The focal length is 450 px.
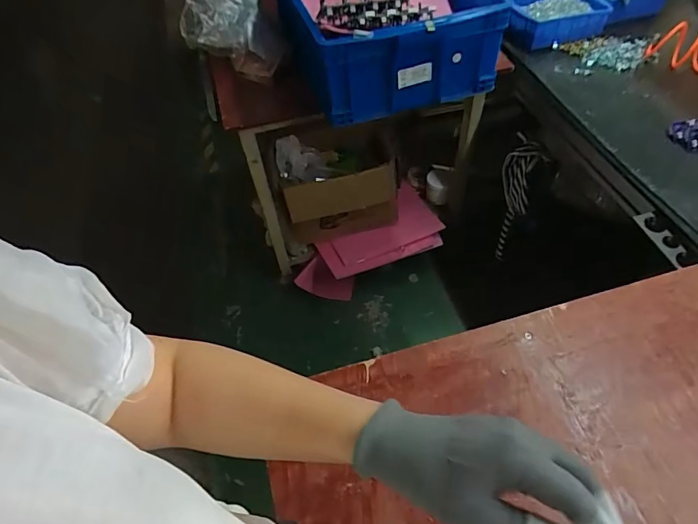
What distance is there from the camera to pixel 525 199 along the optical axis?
53.90 inches

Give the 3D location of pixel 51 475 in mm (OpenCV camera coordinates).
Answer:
(-126, 91, 191)

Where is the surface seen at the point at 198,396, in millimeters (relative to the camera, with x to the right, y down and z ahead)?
(-112, 101, 334)

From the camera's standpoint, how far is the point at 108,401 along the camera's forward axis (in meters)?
0.25

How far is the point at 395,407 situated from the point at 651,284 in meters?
0.55

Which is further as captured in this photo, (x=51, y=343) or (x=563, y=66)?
(x=563, y=66)

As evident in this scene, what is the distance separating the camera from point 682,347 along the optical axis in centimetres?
58.8

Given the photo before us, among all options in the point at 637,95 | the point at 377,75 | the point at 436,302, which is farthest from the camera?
the point at 436,302

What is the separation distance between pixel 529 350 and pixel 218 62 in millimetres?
1064

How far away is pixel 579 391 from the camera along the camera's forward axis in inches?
21.82

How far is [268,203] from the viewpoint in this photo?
1367mm

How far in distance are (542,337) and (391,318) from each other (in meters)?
0.96

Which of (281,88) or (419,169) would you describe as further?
(419,169)

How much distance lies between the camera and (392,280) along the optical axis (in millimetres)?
1646

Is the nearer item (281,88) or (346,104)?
(346,104)

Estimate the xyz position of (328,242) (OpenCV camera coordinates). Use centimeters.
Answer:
(-6.7, -6.3, 150.3)

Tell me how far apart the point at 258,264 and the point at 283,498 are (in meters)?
1.24

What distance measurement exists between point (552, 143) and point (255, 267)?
1.07 meters

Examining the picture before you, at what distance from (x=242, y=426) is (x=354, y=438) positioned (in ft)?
0.29

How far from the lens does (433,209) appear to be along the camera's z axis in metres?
1.66

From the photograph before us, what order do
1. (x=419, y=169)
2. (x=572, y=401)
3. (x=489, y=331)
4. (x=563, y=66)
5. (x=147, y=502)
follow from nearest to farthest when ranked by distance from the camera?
(x=147, y=502) < (x=572, y=401) < (x=489, y=331) < (x=563, y=66) < (x=419, y=169)

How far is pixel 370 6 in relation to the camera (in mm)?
923

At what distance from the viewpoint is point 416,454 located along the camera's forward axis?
0.27 meters
